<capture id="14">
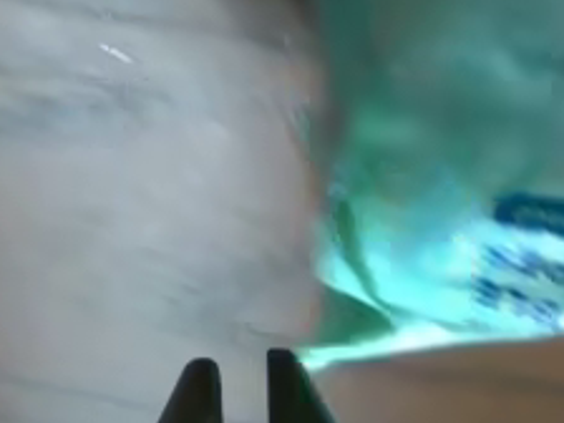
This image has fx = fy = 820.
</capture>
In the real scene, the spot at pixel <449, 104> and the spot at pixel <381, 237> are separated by 20 mm, point to point.
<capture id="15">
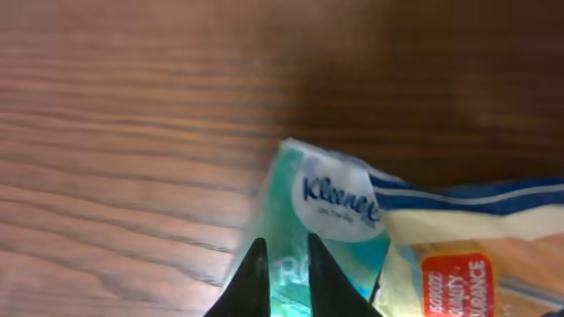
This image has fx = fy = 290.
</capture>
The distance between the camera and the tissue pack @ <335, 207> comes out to 92 mm.
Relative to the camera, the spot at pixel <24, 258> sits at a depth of 147 mm.
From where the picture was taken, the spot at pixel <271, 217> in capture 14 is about 138 mm away.
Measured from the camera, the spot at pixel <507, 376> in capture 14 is 169 mm away.
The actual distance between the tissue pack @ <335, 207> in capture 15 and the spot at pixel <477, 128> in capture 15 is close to 75 mm.
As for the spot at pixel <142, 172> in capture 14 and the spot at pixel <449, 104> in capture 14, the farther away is the spot at pixel <142, 172> in capture 14.
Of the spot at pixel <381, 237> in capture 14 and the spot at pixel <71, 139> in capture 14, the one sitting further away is the spot at pixel <71, 139> in capture 14.
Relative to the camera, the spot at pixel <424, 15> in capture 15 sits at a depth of 118 mm.
